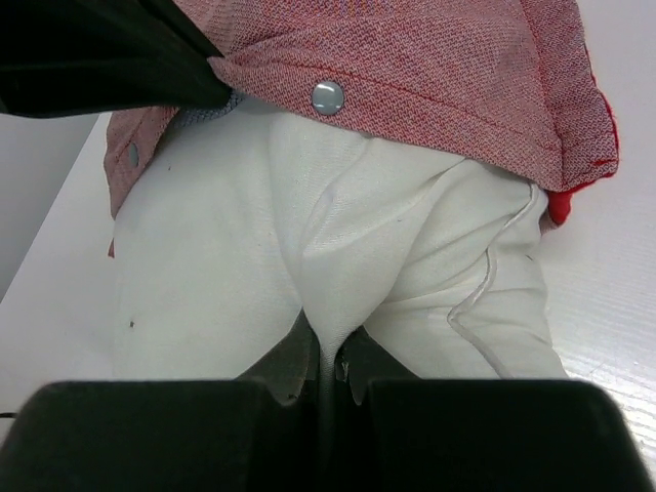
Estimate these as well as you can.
Q: Compared to the snap, does the pillowcase hem lie to the left or the right in this wrist-camera image?
A: right
Q: Up or down in the image: which way must the snap move to reach the pillow at x=257, y=236?
A: down
Q: Is the pillow at x=257, y=236 sitting left or right of the pillowcase hem in the photo?
A: left
Q: Looking at the frame, which way is the pillowcase hem from the pillow at x=257, y=236, up or down?
A: up
